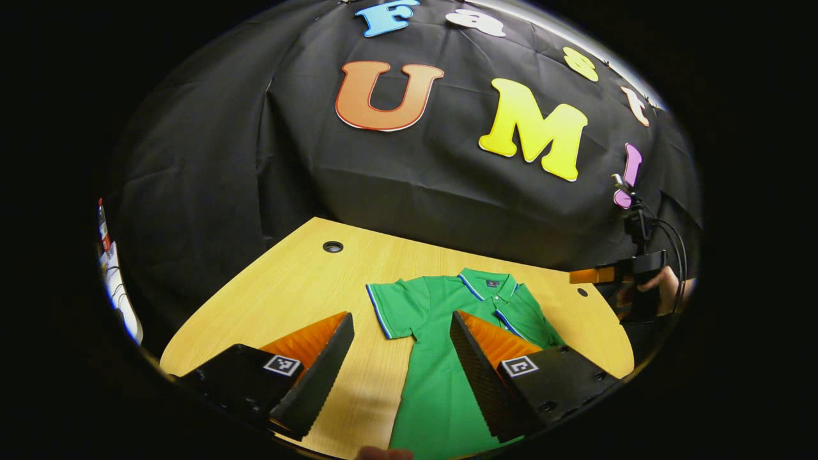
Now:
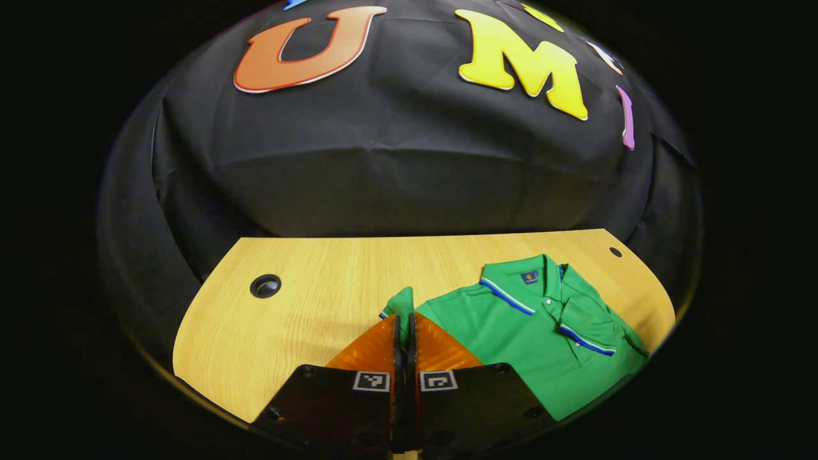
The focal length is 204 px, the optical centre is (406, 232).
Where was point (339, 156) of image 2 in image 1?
[396, 186]
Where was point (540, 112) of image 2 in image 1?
[531, 174]
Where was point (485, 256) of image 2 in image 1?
[467, 264]
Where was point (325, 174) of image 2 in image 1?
[385, 194]
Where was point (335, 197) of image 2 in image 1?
[387, 208]
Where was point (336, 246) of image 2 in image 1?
[378, 238]
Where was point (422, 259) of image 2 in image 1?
[427, 256]
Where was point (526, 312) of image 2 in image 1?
[479, 298]
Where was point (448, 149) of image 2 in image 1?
[461, 194]
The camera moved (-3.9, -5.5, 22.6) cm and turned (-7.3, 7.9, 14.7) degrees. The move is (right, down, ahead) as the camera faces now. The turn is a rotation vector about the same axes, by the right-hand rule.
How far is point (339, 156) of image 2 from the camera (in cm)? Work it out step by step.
Same point in image 1: (396, 186)
Lens distortion: too large to triangulate
Estimated depth ~ 30.5 cm
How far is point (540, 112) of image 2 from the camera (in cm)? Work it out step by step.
Same point in image 1: (531, 174)
Lens distortion: too large to triangulate
Estimated depth ~ 27.2 cm
